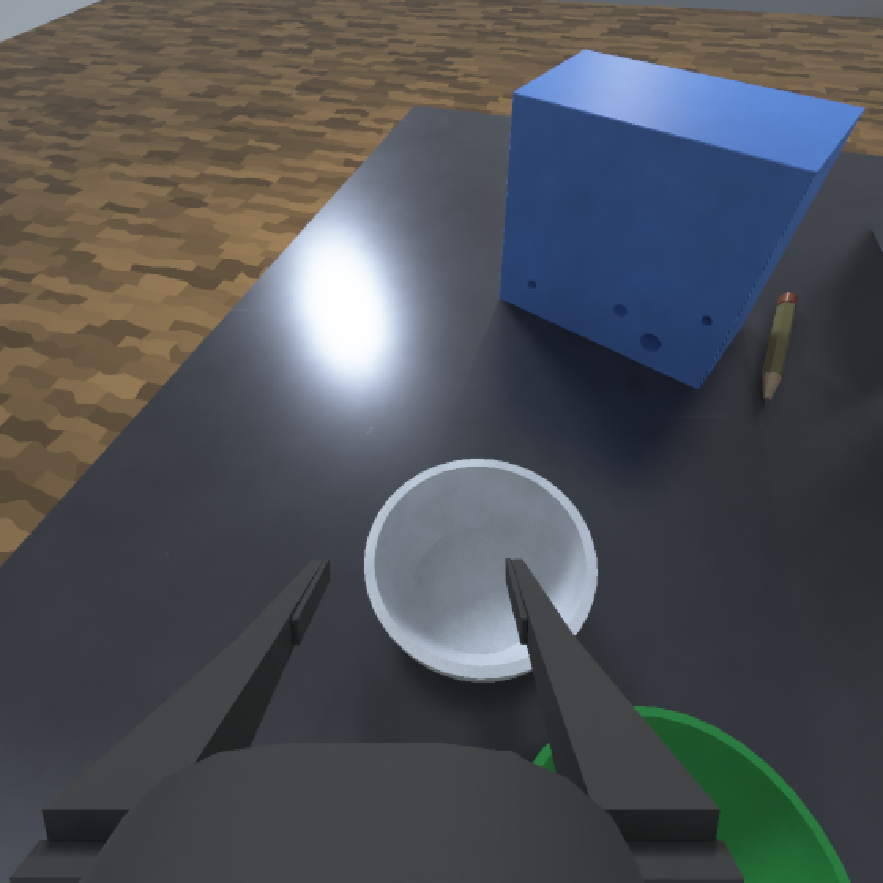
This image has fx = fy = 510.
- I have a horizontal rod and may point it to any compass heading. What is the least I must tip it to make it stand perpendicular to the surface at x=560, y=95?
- around 89°
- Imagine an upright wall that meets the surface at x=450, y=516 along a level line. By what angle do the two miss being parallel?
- around 29°
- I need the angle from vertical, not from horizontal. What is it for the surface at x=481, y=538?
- around 90°
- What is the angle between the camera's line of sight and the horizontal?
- around 54°
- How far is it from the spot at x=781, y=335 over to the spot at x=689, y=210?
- around 12.3 centimetres
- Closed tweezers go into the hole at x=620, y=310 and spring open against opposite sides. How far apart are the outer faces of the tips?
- around 0.8 centimetres
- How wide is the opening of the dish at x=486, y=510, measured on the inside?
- around 8.3 centimetres
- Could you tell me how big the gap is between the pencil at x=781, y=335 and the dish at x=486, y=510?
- around 14.7 centimetres
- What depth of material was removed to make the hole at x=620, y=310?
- around 0.6 centimetres
